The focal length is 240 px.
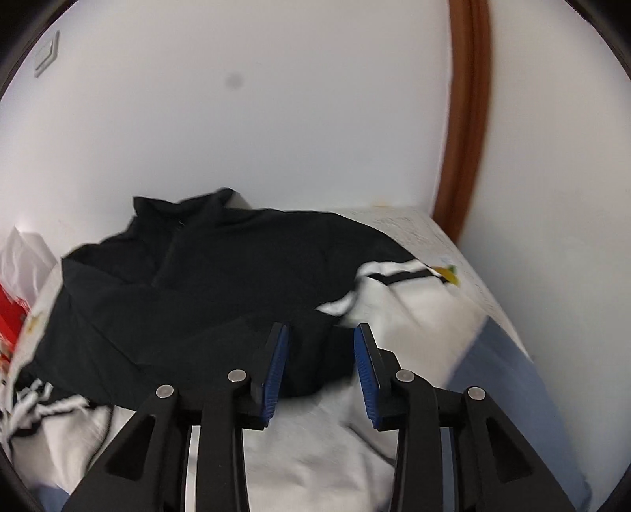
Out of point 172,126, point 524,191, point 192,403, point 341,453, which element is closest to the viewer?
point 192,403

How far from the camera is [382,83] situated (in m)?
0.291

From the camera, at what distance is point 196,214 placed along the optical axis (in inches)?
14.25

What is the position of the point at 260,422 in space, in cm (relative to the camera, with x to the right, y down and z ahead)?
(-1.8, 4.8, 6.3)

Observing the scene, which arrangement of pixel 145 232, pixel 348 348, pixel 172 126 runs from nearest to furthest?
pixel 348 348
pixel 172 126
pixel 145 232

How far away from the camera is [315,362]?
0.652 feet

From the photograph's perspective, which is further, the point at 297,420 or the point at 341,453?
the point at 297,420

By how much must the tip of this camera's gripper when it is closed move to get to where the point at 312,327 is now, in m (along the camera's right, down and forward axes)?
(-0.008, 0.021, 0.097)

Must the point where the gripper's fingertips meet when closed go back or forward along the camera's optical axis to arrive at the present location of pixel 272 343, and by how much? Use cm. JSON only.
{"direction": "back", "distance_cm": 3.4}

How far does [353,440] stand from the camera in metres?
0.155

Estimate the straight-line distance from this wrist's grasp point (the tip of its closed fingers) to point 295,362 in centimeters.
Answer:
8.4

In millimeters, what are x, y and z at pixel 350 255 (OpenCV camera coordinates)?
(38, -15, 306)

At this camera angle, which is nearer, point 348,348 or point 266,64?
point 348,348

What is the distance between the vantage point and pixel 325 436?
0.159 meters

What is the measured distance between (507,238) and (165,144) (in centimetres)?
56.4

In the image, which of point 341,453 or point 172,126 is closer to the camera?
point 341,453

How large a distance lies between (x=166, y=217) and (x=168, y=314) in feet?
0.660

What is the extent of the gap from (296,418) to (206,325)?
0.141 metres

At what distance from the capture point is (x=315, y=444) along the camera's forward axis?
155 mm

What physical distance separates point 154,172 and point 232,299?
10.71 inches

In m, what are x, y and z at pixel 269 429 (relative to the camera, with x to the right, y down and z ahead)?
(-0.041, 0.135, 0.167)

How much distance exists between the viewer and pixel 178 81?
0.236 meters

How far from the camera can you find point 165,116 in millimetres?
268

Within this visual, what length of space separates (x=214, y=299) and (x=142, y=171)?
0.274 meters

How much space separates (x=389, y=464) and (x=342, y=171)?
1.325 feet

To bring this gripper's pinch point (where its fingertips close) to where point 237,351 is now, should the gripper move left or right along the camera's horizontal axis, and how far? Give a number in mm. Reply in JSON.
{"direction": "left", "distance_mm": 80}

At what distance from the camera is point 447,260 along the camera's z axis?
0.327 m
